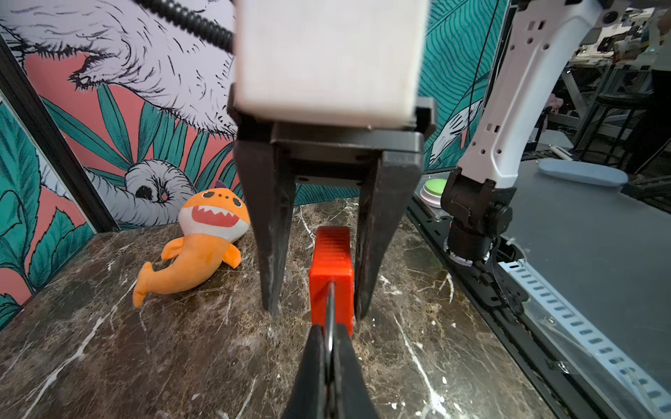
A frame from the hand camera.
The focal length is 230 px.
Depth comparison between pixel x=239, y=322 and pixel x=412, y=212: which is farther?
pixel x=412, y=212
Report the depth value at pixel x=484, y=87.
0.614 metres
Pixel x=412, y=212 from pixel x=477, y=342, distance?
0.271 metres
